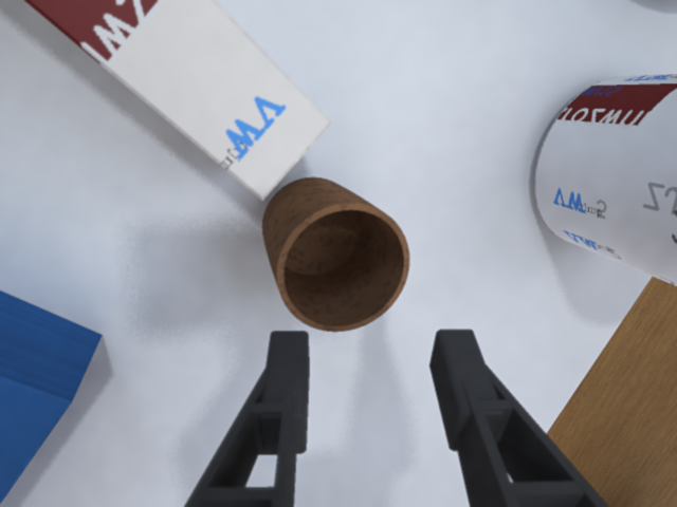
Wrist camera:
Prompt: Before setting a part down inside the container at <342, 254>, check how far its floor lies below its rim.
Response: around 4.0 cm

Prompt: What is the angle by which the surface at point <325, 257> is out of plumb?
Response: around 90°

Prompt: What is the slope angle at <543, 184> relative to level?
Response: around 90°

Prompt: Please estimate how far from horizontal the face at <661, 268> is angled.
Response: around 89°

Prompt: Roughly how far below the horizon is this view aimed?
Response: around 64°

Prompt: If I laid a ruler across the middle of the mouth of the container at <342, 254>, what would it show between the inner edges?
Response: around 3.7 cm

